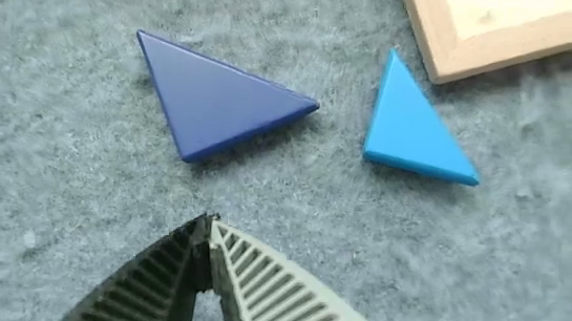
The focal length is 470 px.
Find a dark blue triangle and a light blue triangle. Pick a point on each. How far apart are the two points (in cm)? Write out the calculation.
Dark blue triangle: at (216, 104), depth ≈ 15.0 cm
Light blue triangle: at (407, 137), depth ≈ 14.0 cm
Difference in the image plane ≈ 5.8 cm
Depth difference = 15.0 − 14.0 = 1.0 cm
Distance = √(difference in the image plane² + depth difference²) = √(5.8² + 1.0²) = 5.9 cm
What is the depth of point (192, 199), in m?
0.156
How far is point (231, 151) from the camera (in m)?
0.157
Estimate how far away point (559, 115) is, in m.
0.143
